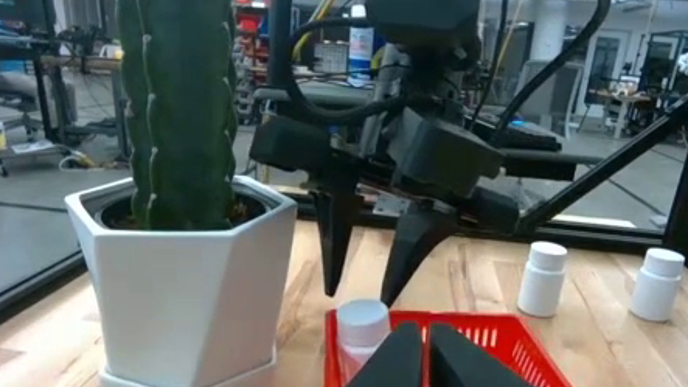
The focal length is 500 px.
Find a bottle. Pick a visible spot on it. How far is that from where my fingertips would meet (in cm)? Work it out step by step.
Where the fingertips would meet: pixel (427, 344), depth ~ 11.0 cm
Bottle: pixel (542, 280), depth ~ 52.8 cm
Ahead = object depth - fingertip depth = 52.8 - 11.0 = 41.8 cm
Right of the fingertips ~ 16.1 cm
Down from the fingertips ~ 0.6 cm
Total distance = sqrt(ahead**2 + right**2 + down**2) = sqrt(41.8**2 + 16.1**2 + 0.6**2) = 44.8 cm
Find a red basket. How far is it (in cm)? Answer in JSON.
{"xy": [497, 331], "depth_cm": 42.4}
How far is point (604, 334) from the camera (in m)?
0.53
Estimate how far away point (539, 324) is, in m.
0.54
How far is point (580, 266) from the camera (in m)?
0.69
